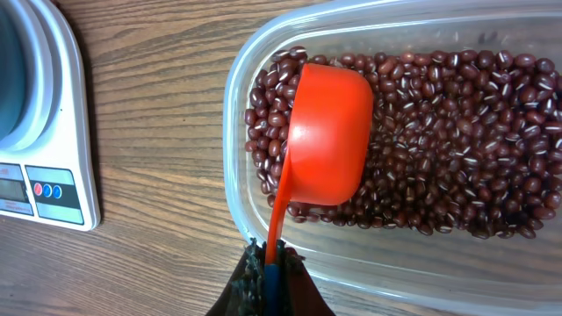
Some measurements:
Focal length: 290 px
Q: Say the depth of the surface at (x=31, y=125). Report lengths in centimeters.
A: Roughly 23.6 cm.
Q: the depth at the surface at (x=205, y=233)? Report lengths in centimeters.
A: Roughly 23.4 cm.
Q: What's the depth of the surface at (x=96, y=281) in this frame? Report lengths in centimeters.
A: Roughly 29.0 cm.
